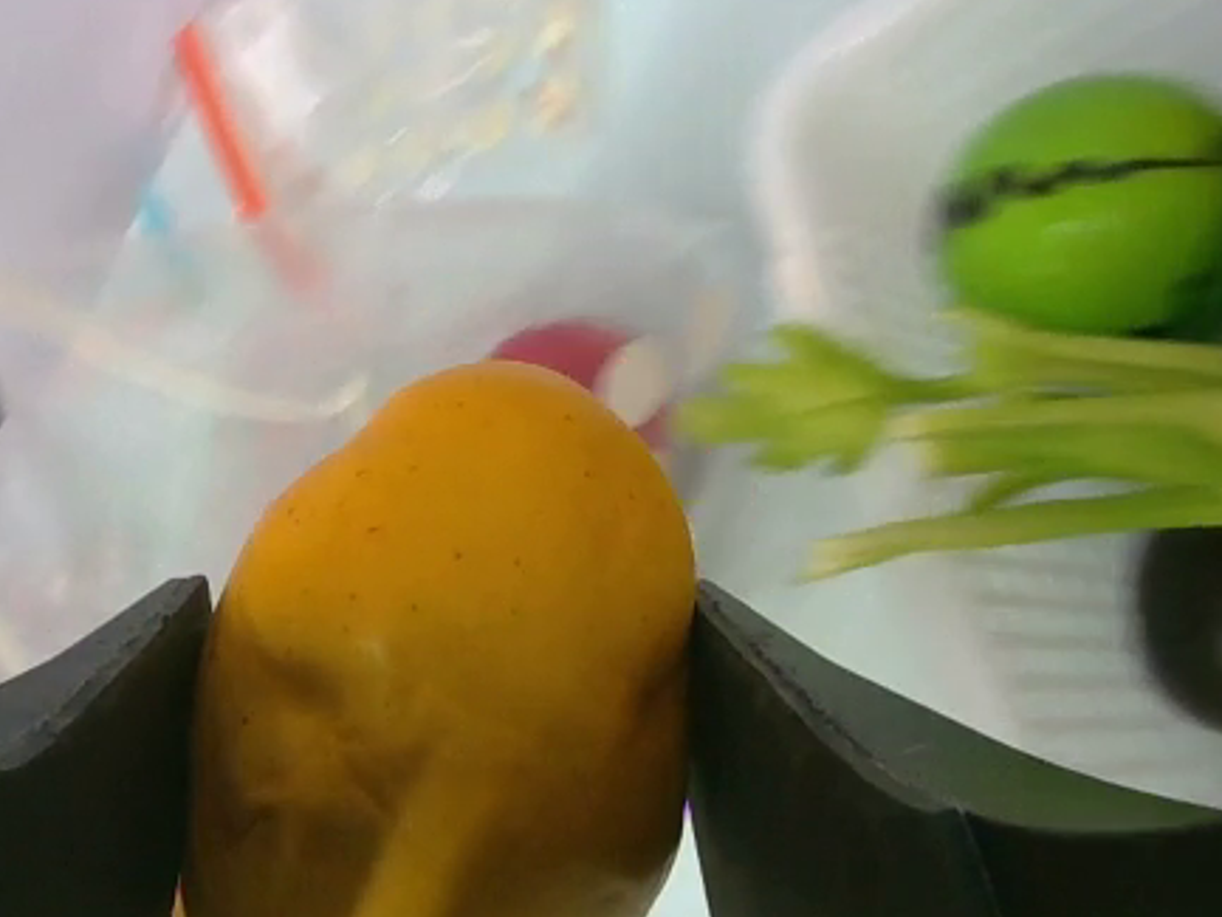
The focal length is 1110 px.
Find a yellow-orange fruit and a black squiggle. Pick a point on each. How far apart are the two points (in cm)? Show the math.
Yellow-orange fruit: pixel (452, 695), depth ~ 11.3 cm
Black squiggle: pixel (1135, 167), depth ~ 26.9 cm
Gap across the image ~ 19.1 cm
Depth gap = 26.9 - 11.3 = 15.6 cm
Total distance = sqrt(gap across the image**2 + depth gap**2) = sqrt(19.1**2 + 15.6**2) = 24.7 cm
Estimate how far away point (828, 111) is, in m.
0.327
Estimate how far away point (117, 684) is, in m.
0.104
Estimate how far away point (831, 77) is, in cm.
32.2
